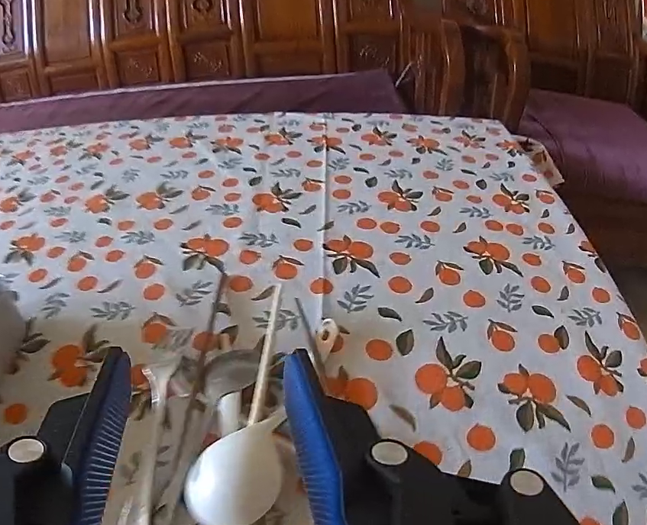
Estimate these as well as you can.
Prompt: In terms of depth, which comes first from the camera: the surface at 260,243 or the surface at 65,355?
Response: The surface at 65,355

Prompt: In terms of depth, which comes first from the camera: the surface at 220,30 or the surface at 266,433?
Response: The surface at 266,433

Prompt: In terms of depth, which comes first from the camera: the surface at 306,338 or the surface at 221,34?
Response: The surface at 306,338

Prompt: The surface at 66,279 is how far from the camera? I need it in centimeters.
Response: 39.9 cm

Prompt: How long would a straight line from the surface at 266,433 to the surface at 65,355 be? I need it in centimeters.
Response: 18.3 cm

